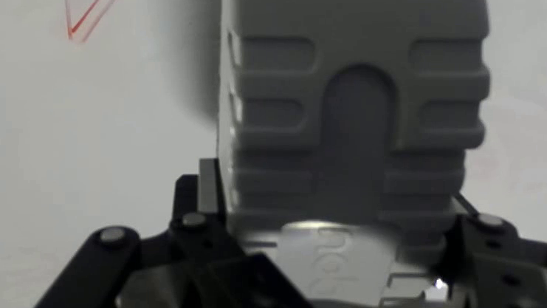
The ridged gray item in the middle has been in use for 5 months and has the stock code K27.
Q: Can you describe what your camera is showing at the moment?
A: A large gray object with molded ridges and an arched groove fills the middle of my view, between black mechanical parts near the bottom. Behind it is a pale, whitish surface with some red lines drawn near the top left.
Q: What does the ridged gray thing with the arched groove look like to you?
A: It looks like a whiteboard eraser.
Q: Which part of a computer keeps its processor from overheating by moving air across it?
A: The cooling fan
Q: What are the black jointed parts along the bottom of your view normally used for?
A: Gripping and holding things
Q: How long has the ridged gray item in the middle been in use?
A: It has been in use for 5 months.
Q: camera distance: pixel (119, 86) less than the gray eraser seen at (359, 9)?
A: No
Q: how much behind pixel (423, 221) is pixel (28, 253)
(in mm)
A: 187
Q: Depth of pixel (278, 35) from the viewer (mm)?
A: 110
